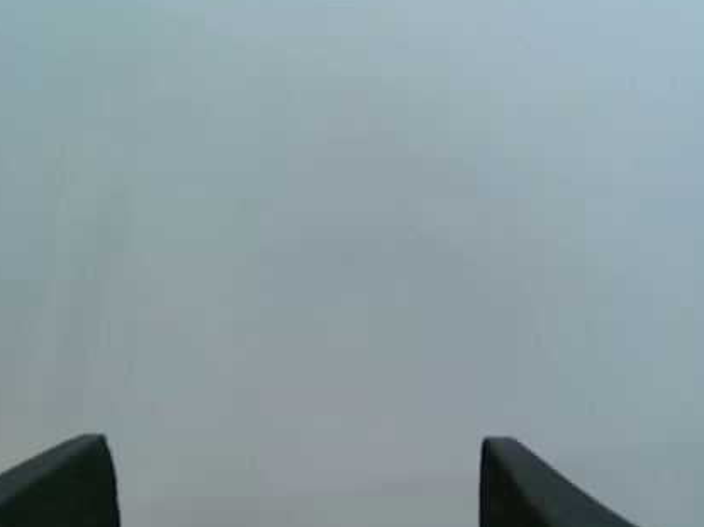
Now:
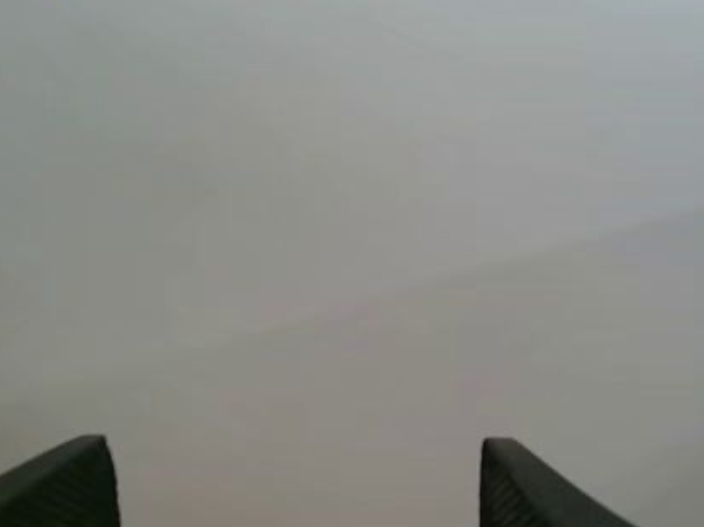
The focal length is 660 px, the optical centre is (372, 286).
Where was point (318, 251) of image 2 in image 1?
[590, 383]
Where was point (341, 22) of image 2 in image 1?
[642, 143]
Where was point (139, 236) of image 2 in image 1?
[401, 351]
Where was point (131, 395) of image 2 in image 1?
[372, 508]
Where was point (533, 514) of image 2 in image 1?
on the gripper
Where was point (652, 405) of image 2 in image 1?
out of view
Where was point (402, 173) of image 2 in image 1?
[700, 306]
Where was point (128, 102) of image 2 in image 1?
[406, 220]
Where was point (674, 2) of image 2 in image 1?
out of view
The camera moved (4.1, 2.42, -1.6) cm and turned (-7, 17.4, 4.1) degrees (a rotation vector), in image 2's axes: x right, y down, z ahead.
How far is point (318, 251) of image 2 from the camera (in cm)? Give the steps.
Same point in image 1: (590, 383)
Lens distortion: small
With the camera's turn undone = (590, 383) rotated by (7, -17.4, -4.1) degrees = (384, 290)
Parallax in x = 384 - 318 = 66 px
Pixels from centre = 384 - 372 = 12 px
Depth = (focal length * move right - pixels from centre * move ahead) / parallax = (660 * 4.1 - 12 * (-1.6)) / 66 = (2706 - (-19.2)) / 66 = 2725.2 / 66 = 41.3 cm
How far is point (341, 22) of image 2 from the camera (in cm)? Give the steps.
Same point in image 1: (642, 143)
Lens distortion: small
With the camera's turn undone = (642, 143) rotated by (7, -17.4, -4.1) degrees = (420, 57)
Parallax in x = 420 - 341 = 79 px
Pixels from centre = 420 - 372 = 48 px
Depth = (focal length * move right - pixels from centre * move ahead) / parallax = (660 * 4.1 - 48 * (-1.6)) / 79 = (2706 - (-76.8)) / 79 = 2782.8 / 79 = 35.2 cm
